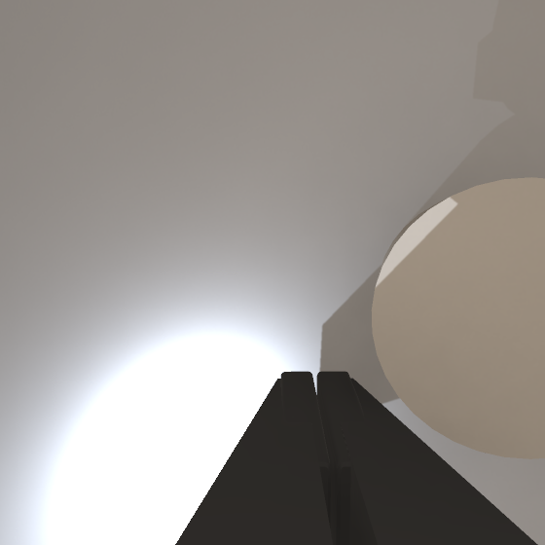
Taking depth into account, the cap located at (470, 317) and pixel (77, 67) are 0.13 meters apart.
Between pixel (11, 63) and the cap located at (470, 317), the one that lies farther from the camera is pixel (11, 63).
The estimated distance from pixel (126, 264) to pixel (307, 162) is 0.06 meters.
